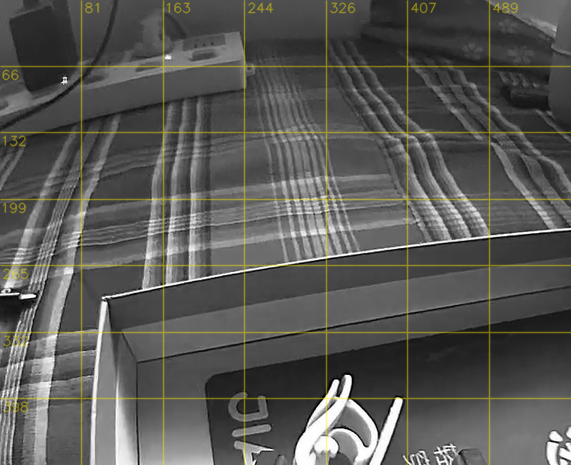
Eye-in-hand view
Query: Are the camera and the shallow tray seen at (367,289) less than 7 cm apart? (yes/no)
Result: No
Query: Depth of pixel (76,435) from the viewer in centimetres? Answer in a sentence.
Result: Pixel (76,435) lies at roughly 15.1 cm from the camera.
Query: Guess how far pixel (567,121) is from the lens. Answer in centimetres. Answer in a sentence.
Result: Pixel (567,121) appears at a camera distance of 31.0 cm.
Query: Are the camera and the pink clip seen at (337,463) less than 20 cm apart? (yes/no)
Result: Yes
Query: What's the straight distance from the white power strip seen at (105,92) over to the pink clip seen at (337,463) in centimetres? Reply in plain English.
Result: Straight-line distance, the white power strip seen at (105,92) to the pink clip seen at (337,463): 30.7 cm.
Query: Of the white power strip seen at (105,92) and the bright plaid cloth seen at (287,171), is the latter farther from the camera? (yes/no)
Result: No
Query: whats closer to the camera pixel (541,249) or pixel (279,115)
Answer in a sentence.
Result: Between pixel (279,115) and pixel (541,249), the nearer to the camera turns out to be pixel (541,249).
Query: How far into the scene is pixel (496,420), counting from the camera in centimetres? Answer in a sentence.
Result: The estimated depth of pixel (496,420) from the camera is 14.4 cm.
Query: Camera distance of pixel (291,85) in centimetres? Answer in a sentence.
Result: Judging by eye, pixel (291,85) is 35.6 cm from the camera.
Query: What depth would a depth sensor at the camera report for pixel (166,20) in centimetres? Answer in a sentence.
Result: The camera is separated from pixel (166,20) by 38.2 cm.
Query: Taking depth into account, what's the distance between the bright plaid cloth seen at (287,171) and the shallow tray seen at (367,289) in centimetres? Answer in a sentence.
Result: The bright plaid cloth seen at (287,171) and the shallow tray seen at (367,289) sit about 11.1 cm from each other.
